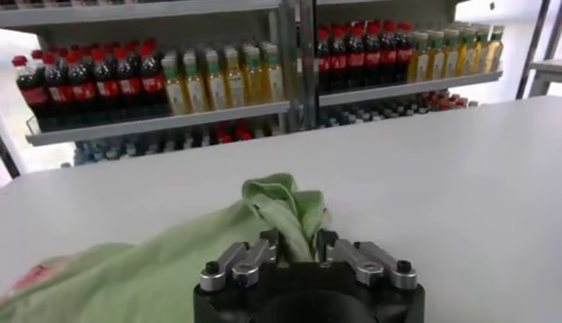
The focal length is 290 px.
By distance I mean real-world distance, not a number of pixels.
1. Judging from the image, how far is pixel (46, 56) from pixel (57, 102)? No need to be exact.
15cm
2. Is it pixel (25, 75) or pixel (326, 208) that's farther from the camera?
pixel (25, 75)
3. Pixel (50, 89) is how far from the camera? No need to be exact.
92cm
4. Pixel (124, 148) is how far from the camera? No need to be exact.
118cm
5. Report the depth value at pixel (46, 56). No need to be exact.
92cm
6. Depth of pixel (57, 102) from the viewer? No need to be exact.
94cm
